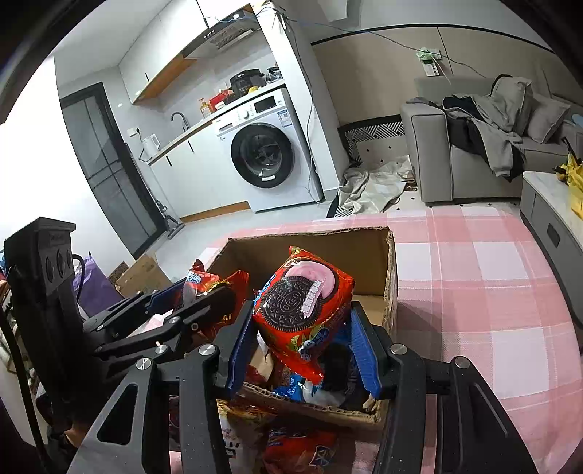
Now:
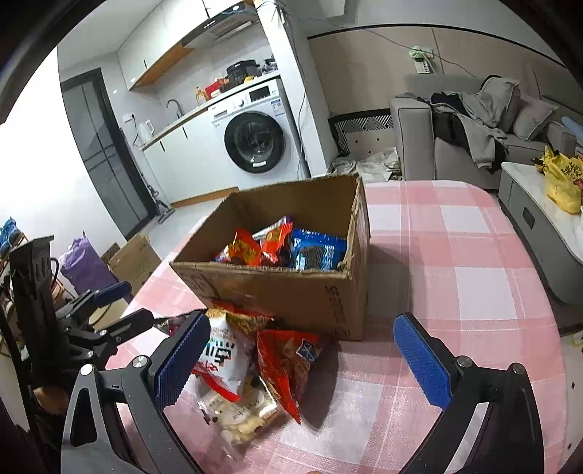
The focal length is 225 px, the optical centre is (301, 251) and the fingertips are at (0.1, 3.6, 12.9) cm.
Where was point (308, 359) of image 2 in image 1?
[322, 466]
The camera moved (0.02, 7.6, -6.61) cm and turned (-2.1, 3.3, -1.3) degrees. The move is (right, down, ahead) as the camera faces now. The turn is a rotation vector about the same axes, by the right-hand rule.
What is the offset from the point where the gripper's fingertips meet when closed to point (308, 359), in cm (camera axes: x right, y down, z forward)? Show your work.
Same point in image 1: (322, 466)
Lens distortion: too large to triangulate
Depth by eye ≈ 19.9 cm
Right of the camera ≈ 0.6 cm
Down from the camera ≈ 10.4 cm
Offset = (right, down, depth) - fingertips = (0.6, 10.4, 19.9) - (0.1, 3.6, 12.9) = (0.5, 6.8, 7.0) cm
Between the fingers? no
